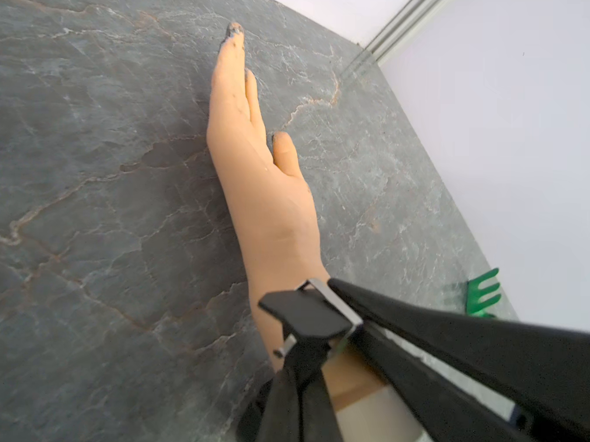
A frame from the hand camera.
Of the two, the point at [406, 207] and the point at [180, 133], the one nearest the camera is the point at [180, 133].
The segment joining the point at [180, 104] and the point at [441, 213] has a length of 408 mm.
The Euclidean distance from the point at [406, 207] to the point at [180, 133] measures 293 mm.
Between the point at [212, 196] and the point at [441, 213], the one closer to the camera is the point at [212, 196].
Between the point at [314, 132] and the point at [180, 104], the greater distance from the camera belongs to the point at [314, 132].
